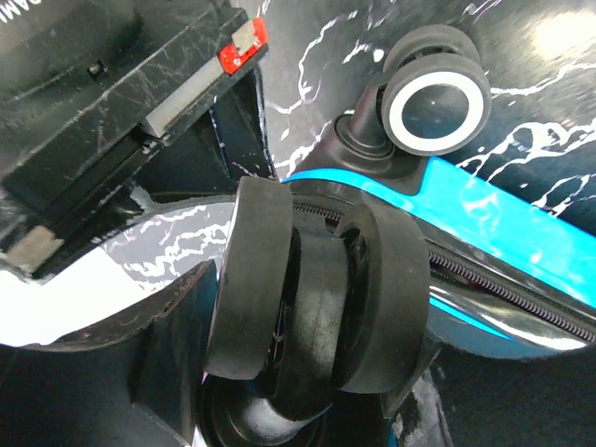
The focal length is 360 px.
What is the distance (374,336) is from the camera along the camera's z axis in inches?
3.51

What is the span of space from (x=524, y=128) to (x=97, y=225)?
23.9cm

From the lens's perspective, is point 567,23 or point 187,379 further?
point 567,23

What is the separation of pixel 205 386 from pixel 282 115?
21.3 cm

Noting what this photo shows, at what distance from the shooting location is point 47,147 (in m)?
0.075

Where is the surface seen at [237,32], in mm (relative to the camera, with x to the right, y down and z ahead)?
(-18, -56, 104)

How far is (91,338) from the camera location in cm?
7.1

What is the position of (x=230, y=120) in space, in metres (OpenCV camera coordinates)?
(-0.027, -0.041, 0.141)

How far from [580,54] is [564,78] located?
0.042ft

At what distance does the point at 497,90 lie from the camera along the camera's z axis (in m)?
0.216

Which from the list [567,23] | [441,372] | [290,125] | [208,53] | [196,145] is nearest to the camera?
[441,372]

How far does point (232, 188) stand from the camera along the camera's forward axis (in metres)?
0.159

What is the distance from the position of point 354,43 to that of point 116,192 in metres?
0.185

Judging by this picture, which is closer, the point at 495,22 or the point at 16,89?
the point at 16,89

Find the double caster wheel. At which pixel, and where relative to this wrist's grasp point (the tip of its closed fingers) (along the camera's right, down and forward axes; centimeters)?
[307,307], offset (0.4, 0.2, -5.1)

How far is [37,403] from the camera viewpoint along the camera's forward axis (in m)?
0.050

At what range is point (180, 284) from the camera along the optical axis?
0.380ft

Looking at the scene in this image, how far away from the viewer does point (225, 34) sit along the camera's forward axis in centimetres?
10.1
